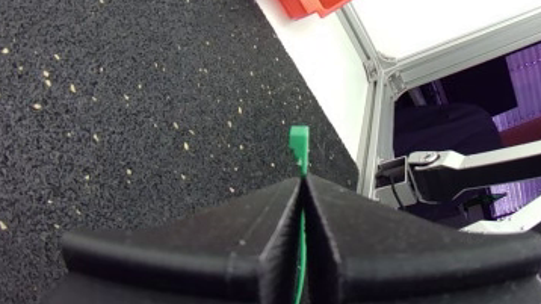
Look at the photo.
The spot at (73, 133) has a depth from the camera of 0.206 m.
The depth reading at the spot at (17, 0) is 0.175 m.
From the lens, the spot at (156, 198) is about 0.253 m away.
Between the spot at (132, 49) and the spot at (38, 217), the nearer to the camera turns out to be the spot at (38, 217).
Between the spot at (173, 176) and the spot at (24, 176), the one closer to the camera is the spot at (24, 176).
